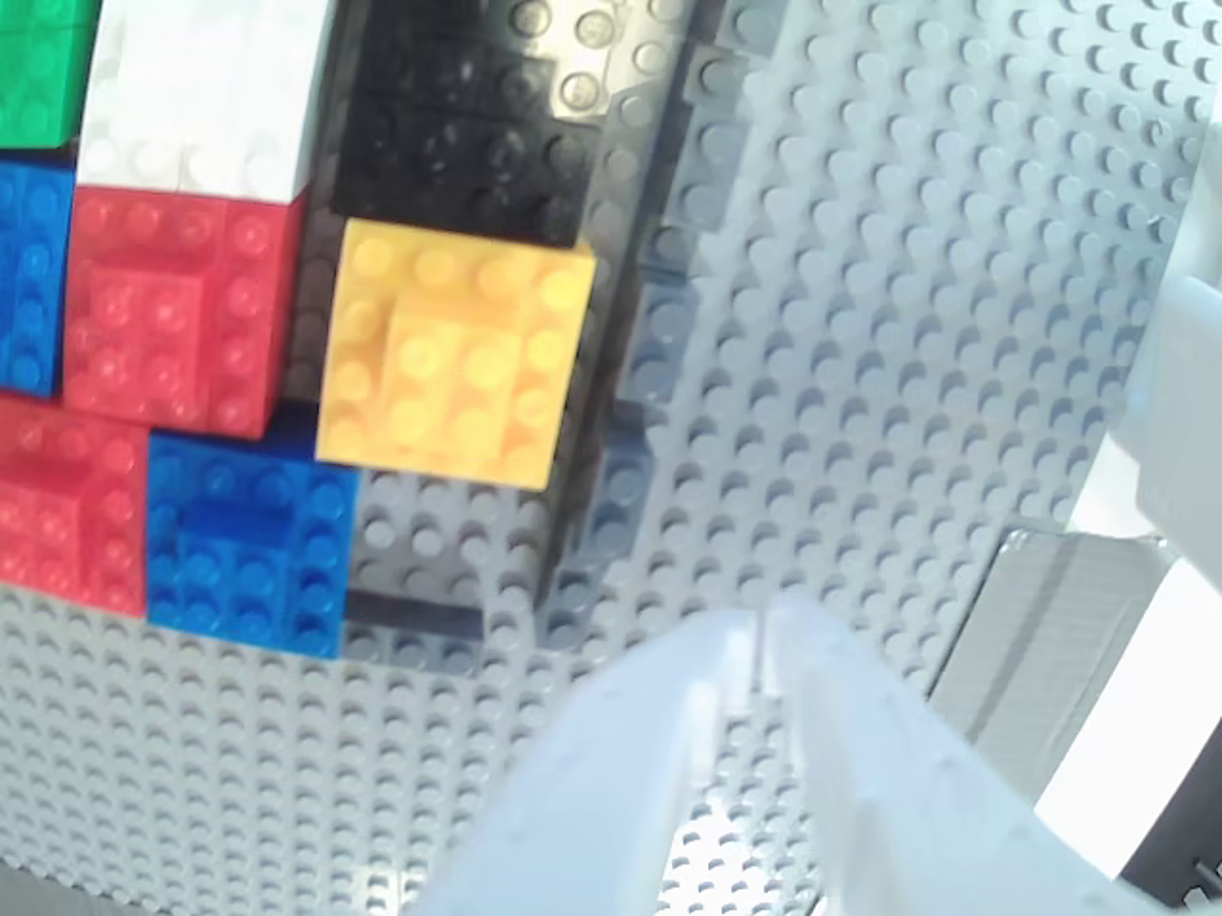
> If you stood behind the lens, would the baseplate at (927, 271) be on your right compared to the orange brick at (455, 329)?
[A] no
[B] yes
[B] yes
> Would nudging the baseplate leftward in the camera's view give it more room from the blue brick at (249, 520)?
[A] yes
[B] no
[B] no
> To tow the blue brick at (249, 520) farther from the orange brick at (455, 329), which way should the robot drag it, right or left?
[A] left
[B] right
[A] left
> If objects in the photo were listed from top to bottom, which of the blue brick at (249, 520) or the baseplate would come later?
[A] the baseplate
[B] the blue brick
[B] the blue brick
